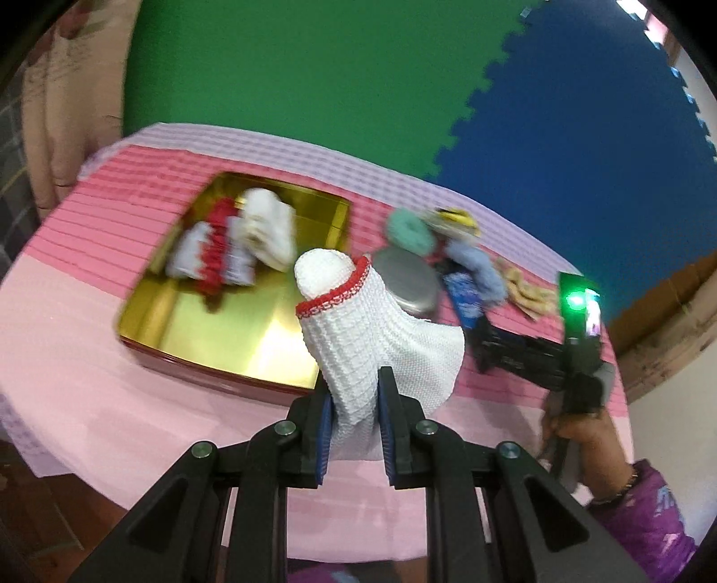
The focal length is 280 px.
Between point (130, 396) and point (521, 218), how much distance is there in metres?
0.767

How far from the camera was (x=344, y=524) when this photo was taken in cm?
16.6

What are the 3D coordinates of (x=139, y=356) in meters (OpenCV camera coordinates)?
(-0.172, 0.042, 0.165)

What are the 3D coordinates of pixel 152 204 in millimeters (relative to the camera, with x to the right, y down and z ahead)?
(-277, -134, 280)

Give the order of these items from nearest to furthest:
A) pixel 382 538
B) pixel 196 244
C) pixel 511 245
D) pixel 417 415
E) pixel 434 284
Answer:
pixel 417 415
pixel 382 538
pixel 196 244
pixel 434 284
pixel 511 245

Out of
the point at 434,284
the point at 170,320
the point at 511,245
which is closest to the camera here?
the point at 170,320

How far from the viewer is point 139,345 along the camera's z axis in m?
0.150

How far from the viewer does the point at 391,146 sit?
0.489 m

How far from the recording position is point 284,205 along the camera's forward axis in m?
0.291

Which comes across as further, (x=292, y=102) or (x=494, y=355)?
(x=292, y=102)

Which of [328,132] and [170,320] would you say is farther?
[328,132]

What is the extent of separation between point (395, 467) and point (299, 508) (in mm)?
161

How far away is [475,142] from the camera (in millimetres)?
452

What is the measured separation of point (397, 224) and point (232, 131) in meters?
0.398

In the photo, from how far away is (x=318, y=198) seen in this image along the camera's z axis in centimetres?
31.5

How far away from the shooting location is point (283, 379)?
22.5 cm

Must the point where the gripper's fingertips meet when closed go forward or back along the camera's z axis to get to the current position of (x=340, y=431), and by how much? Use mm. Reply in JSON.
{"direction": "back", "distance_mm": 21}

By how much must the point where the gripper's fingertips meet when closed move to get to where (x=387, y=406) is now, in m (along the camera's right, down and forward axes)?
(0.011, 0.000, -0.043)

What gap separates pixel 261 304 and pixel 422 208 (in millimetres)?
341

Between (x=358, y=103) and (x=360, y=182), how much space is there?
168 mm

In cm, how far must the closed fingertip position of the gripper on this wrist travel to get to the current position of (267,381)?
7.6

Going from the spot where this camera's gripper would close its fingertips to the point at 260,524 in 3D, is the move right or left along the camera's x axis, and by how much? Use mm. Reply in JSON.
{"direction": "left", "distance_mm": 20}

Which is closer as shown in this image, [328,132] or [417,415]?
[417,415]

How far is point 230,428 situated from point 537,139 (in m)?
0.675

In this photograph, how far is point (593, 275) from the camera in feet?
2.050

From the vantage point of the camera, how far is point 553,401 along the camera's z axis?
0.202 m

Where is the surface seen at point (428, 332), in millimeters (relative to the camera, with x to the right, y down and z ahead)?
(34, 14, 128)
